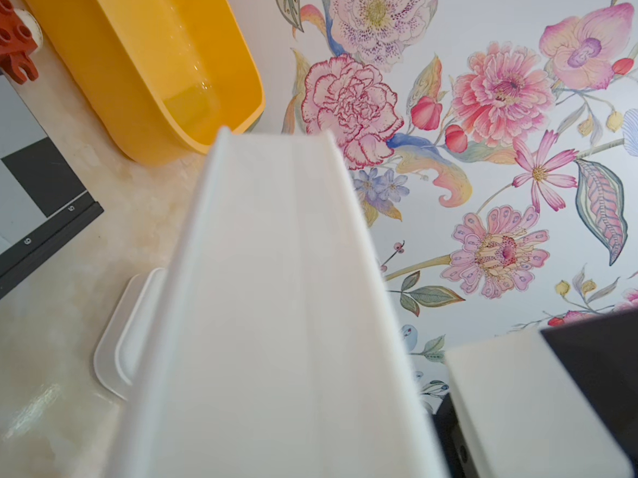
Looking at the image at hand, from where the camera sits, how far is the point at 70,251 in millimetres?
228

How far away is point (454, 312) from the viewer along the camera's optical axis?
0.681 metres

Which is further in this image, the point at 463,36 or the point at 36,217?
the point at 463,36

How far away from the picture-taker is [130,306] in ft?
0.833

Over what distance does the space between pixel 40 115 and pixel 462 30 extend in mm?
480

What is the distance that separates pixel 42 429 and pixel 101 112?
21.1cm

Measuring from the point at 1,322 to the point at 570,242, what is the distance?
0.687 metres

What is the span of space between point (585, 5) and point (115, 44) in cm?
51.1

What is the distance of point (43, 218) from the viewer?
18.2 cm

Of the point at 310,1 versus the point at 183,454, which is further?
the point at 310,1

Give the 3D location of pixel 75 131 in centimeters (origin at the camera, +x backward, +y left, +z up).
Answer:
(-25.8, 18.7, 7.8)

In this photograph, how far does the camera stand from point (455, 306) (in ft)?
2.214

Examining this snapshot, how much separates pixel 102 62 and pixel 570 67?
0.528 m

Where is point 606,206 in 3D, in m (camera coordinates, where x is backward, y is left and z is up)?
(-0.571, -0.389, 0.039)

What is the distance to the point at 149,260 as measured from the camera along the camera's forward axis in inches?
11.63

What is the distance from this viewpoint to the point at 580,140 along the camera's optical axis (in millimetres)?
537

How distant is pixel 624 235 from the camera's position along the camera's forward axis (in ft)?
1.924

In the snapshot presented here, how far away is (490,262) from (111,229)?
566 mm

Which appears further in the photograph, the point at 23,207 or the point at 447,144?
the point at 447,144

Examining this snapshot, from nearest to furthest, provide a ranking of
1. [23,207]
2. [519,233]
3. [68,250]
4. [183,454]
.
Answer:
[183,454]
[23,207]
[68,250]
[519,233]

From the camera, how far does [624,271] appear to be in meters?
0.612

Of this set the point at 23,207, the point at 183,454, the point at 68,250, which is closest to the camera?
the point at 183,454

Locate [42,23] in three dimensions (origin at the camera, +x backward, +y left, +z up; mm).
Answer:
(-236, 195, 142)
